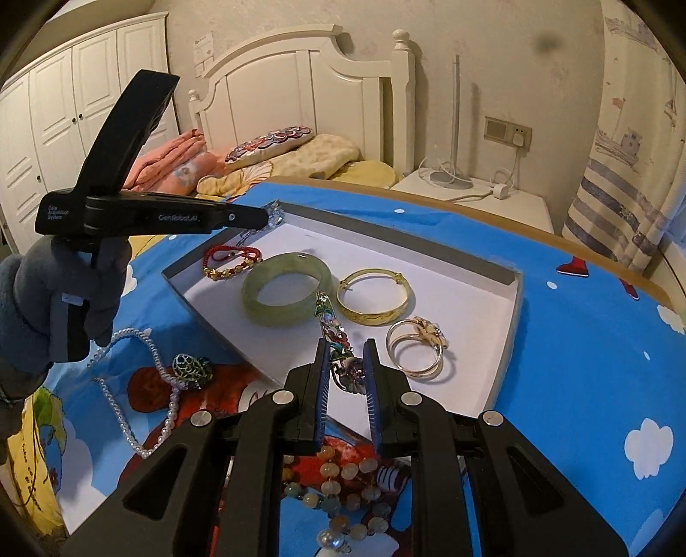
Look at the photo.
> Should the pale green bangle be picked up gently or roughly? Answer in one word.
Gently
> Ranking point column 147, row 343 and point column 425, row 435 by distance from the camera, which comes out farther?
Point column 147, row 343 is further.
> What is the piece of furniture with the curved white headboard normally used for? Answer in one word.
Sleeping
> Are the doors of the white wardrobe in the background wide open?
No, they're closed.
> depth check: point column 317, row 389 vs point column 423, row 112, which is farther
Looks like point column 423, row 112.
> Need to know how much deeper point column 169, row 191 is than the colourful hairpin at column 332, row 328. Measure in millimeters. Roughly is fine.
I'd say 714 mm.
